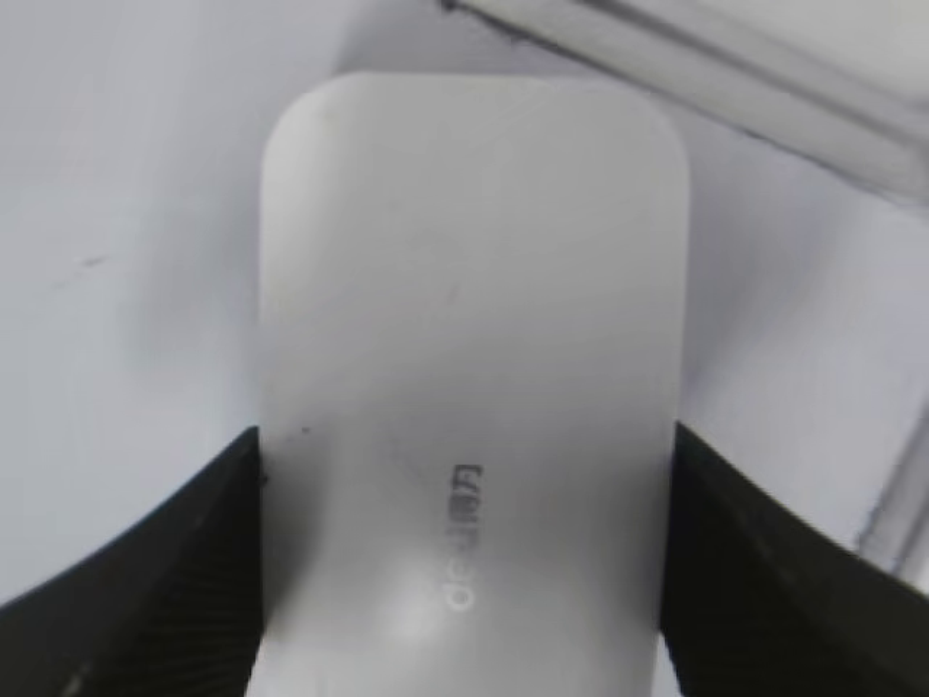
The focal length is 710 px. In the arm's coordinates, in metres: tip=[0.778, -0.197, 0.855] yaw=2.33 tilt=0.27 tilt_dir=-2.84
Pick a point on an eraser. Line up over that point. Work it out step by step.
Eraser: at (472, 365)
Spot straight below the gripper: (461, 471)
Error right in the picture ≈ -0.001 m
Error up in the picture ≈ 0.023 m
Picture right, in the arm's axes = (cos(yaw), sin(yaw)) = (cos(2.33), sin(2.33)) = (-0.688, 0.725)
Picture up, in the arm's axes = (-sin(yaw), cos(yaw)) = (-0.725, -0.688)
Move = error right * picture right + error up * picture up = -0.001 * (-0.688, 0.725) + 0.023 * (-0.725, -0.688) = (-0.016, -0.017) m
New position = tip + move = (0.778, -0.197) + (-0.016, -0.017) = (0.762, -0.214) m
Distance to move = sqrt((-0.016)^2 + (-0.017)^2) = 0.023 m
Lined up already (within 0.02 m)? 0.023 >= 0.02, so no
